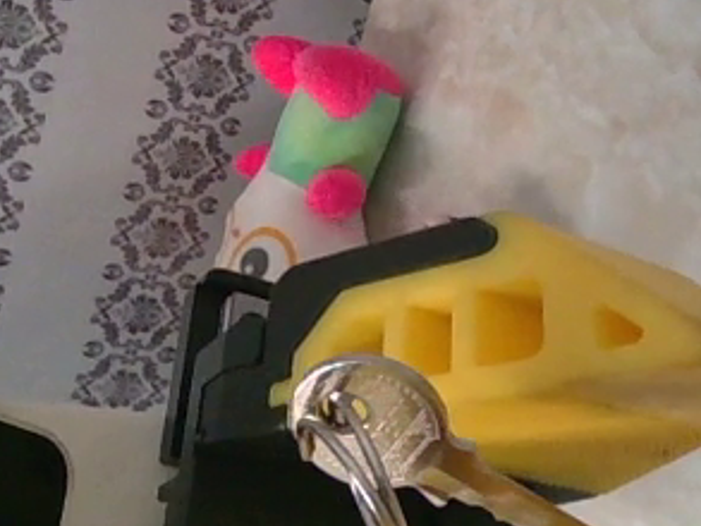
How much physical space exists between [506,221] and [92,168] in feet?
1.82

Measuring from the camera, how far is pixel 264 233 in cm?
54.4

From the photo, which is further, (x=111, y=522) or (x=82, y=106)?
(x=82, y=106)

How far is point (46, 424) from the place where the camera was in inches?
5.35

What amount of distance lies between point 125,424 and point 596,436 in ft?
0.24

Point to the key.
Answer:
(520, 510)

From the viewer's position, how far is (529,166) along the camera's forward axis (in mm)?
473

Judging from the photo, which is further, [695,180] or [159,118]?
[159,118]

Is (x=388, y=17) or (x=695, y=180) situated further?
(x=388, y=17)

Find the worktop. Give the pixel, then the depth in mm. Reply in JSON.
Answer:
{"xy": [639, 15], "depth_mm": 424}

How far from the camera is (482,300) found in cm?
11.9

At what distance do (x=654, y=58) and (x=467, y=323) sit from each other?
334 mm

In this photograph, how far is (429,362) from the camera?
4.87 inches

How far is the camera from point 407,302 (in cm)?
12.6

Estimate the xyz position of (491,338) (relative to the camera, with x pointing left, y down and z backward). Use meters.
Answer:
(-0.018, 0.009, -0.116)

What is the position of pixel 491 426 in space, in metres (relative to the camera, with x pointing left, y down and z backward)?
(-0.018, 0.021, -0.120)

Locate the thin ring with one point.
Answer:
(374, 491)

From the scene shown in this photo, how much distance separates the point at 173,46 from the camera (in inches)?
25.03

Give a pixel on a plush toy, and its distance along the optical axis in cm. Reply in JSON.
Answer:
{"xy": [317, 144], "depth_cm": 53.9}

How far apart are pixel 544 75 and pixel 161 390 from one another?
0.40 m

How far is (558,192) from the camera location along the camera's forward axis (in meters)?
0.45
